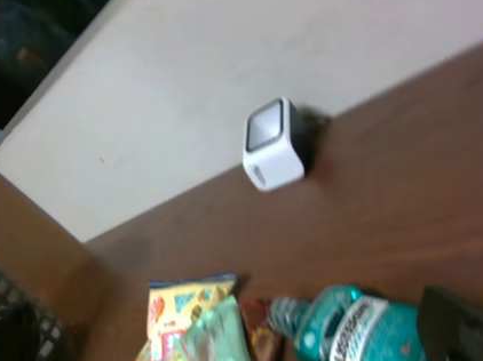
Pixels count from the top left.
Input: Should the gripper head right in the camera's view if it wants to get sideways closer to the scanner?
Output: yes
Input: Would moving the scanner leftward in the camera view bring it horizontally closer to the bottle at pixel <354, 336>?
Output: no
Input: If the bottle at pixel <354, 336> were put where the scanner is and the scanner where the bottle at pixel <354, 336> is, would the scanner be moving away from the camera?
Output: no
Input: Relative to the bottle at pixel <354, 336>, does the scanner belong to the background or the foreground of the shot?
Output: the background
